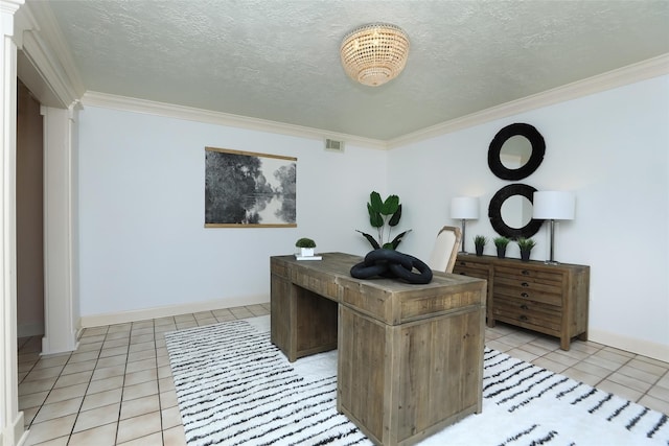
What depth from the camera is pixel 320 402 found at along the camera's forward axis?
6.47ft

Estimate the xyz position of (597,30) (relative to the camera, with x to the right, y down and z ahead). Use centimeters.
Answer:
(184, -134, 214)

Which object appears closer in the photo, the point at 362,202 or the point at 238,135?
the point at 238,135

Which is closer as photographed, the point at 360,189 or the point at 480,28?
the point at 480,28

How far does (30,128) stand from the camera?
3135 millimetres

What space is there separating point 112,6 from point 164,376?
257cm

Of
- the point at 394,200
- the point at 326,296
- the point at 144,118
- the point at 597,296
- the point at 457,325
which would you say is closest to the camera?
the point at 457,325

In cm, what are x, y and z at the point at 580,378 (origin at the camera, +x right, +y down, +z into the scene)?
(184, 117, 229)

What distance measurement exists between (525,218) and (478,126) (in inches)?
53.0

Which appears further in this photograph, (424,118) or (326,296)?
(424,118)

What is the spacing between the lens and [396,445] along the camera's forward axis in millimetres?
1496

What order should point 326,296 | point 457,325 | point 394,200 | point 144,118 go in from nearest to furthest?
1. point 457,325
2. point 326,296
3. point 144,118
4. point 394,200

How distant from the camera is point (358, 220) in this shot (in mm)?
5238

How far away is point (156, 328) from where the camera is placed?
10.8 ft

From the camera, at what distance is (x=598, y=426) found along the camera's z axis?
175 cm

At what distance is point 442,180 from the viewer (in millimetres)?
4480

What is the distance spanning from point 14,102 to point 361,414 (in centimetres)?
246

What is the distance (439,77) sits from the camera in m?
2.87

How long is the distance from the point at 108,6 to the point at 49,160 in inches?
58.9

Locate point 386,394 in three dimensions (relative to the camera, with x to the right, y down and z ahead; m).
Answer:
(0.25, 0.84, 1.49)

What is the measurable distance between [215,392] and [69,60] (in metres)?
2.91

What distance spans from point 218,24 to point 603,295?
4.00 meters

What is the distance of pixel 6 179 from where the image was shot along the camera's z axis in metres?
1.52
